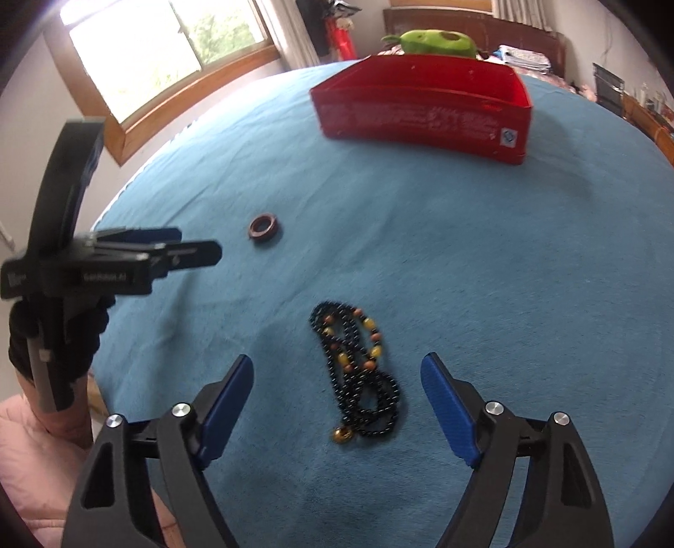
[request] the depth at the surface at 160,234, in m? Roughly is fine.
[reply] Around 0.21 m
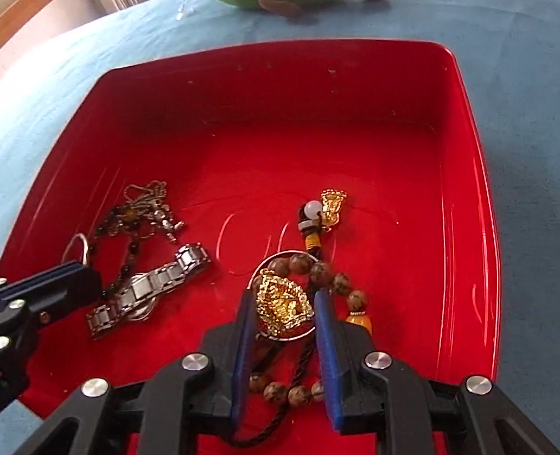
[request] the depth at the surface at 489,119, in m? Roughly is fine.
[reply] Around 0.20 m
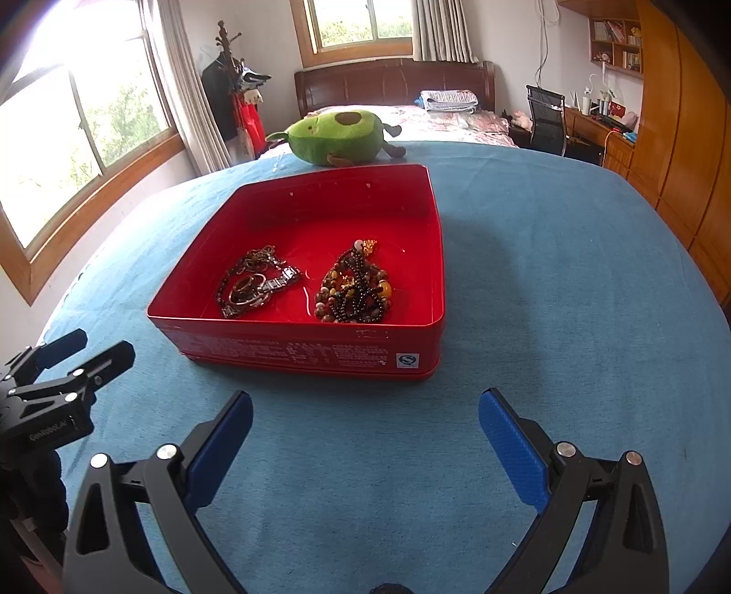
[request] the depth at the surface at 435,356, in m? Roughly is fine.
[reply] Around 0.18 m
